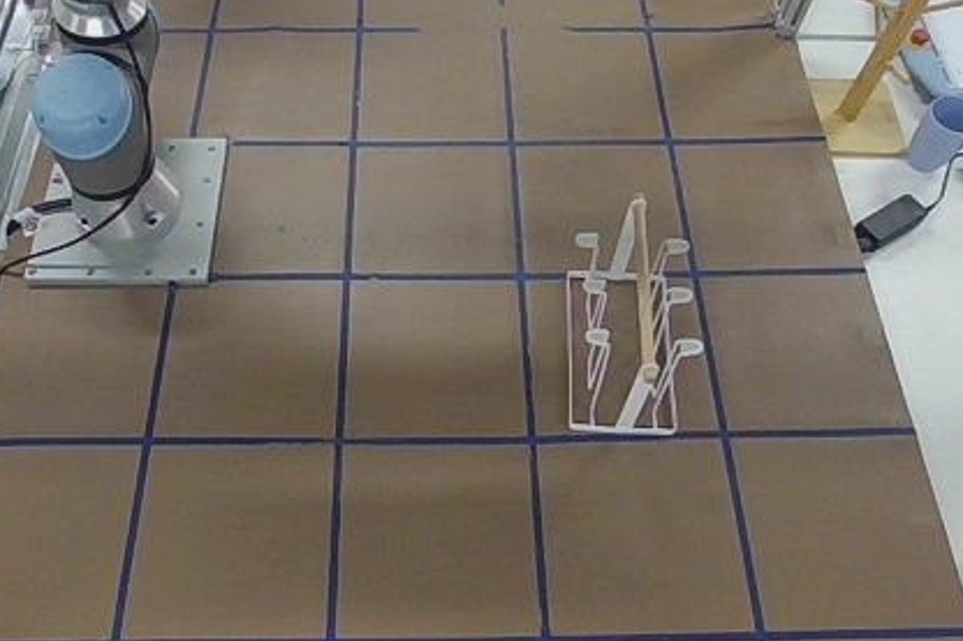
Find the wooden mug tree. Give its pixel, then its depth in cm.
(859, 114), 140.0 cm
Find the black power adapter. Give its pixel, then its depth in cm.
(903, 211), 130.1 cm
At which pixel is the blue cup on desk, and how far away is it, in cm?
(950, 121), 130.5 cm
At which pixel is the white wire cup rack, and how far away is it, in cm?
(623, 355), 111.4 cm
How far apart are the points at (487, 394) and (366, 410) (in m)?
0.155
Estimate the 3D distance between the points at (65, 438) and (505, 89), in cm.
81.7
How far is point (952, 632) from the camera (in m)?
0.940
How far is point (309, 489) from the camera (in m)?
1.031
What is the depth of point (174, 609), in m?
0.965
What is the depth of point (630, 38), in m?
1.399
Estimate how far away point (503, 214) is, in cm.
122.5
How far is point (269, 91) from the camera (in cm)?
134.9
